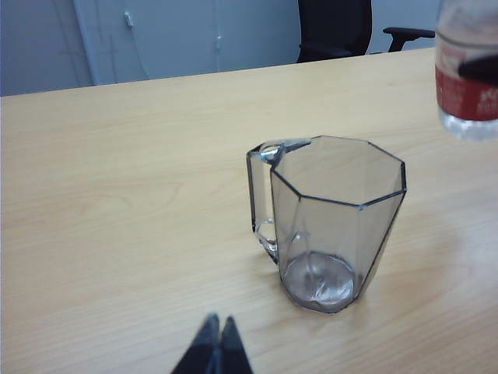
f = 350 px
Operator: Is the mug or the bottle nearer my end effector?
Robot: The mug.
